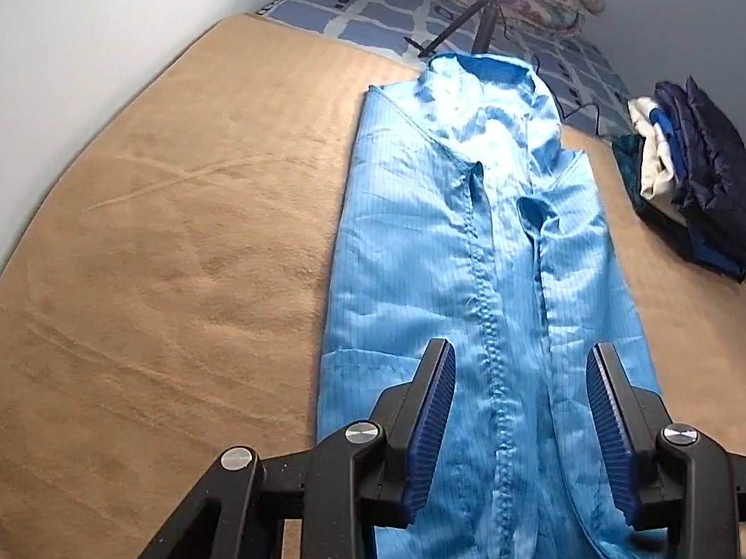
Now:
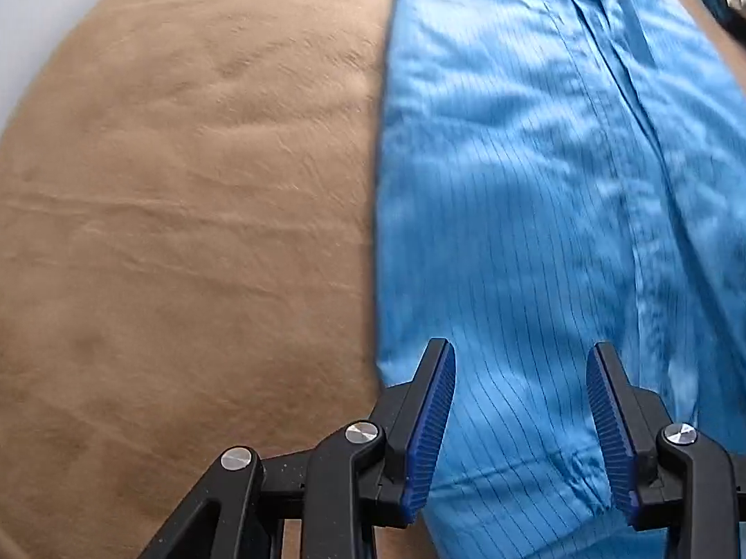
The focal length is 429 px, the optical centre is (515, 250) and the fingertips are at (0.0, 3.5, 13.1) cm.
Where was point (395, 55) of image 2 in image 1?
[336, 281]
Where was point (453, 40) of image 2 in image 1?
[381, 270]
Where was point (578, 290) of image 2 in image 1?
[449, 480]
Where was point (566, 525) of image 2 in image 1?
out of view
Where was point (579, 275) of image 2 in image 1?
[452, 470]
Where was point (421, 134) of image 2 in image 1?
[350, 363]
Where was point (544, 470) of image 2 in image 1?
out of view
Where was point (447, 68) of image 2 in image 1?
[374, 299]
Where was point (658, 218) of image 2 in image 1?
[520, 428]
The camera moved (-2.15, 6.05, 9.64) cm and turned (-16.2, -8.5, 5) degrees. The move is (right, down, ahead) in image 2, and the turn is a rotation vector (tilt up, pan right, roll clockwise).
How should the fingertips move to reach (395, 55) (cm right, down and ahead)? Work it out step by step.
Match in image 1: (336, 281)
Lens distortion: too large to triangulate
Depth ≈ 22.8 cm
Right of the camera ≈ -7.1 cm
Down from the camera ≈ -11.6 cm
From the fingertips = (right, down, depth) − fingertips = (-7.1, -11.6, 22.8) − (0.0, 3.5, 13.1) = (-7.1, -15.1, 9.7) cm
Between the fingers? no
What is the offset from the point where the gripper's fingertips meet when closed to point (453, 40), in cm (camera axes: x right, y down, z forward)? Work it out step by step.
Match in image 1: (381, 270)
Lens distortion: too large to triangulate
Depth ≈ 25.0 cm
Right of the camera ≈ -4.0 cm
Down from the camera ≈ -13.5 cm
From the fingertips = (right, down, depth) − fingertips = (-4.0, -13.5, 25.0) − (0.0, 3.5, 13.1) = (-4.0, -17.0, 11.9) cm
Between the fingers? no
